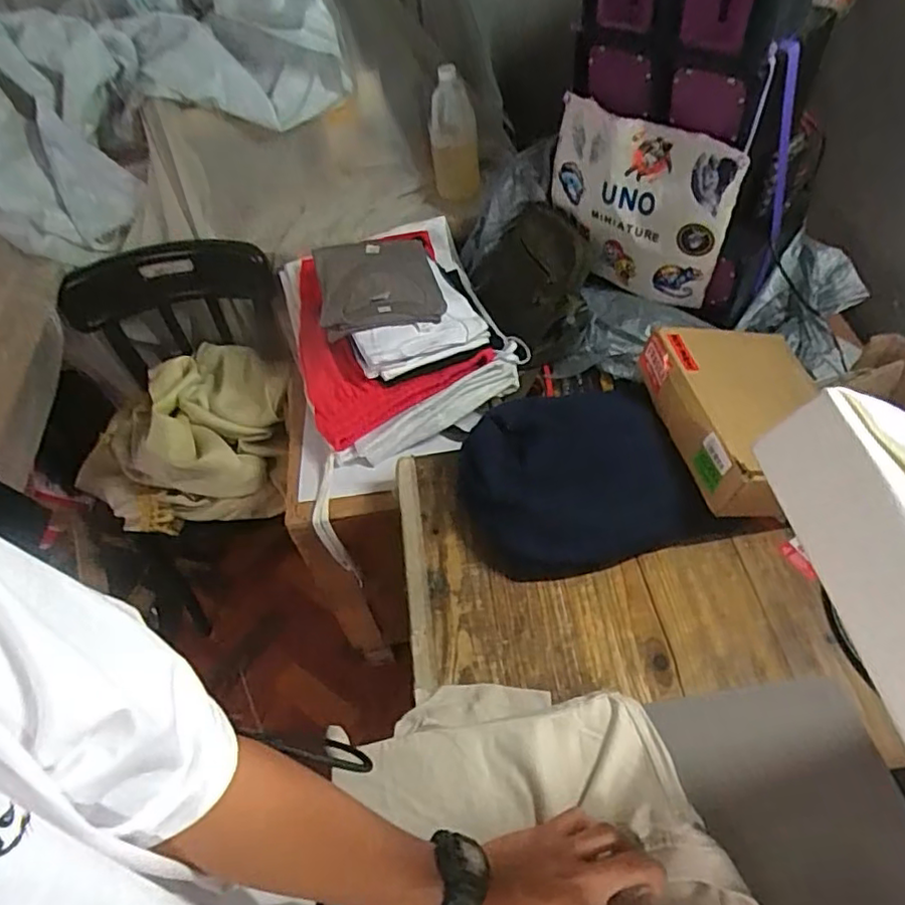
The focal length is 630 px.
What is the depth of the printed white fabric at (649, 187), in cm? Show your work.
Endpoints: (551, 173), (728, 228)
Actual size ≈ 27.3 cm
Size in the image = √((728 - 551)² + (228 - 173)²) = 185 px
Depth = focal length × actual size / size in the image = 630 × 27.3 / 185 = 93.0 cm
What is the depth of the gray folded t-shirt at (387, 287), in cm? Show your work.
Endpoints: (319, 314), (442, 293)
Actual size ≈ 20.7 cm
Size in the image = √((442 - 319)² + (314 - 293)²) = 125 px
Depth = focal length × actual size / size in the image = 630 × 20.7 / 125 = 104.3 cm
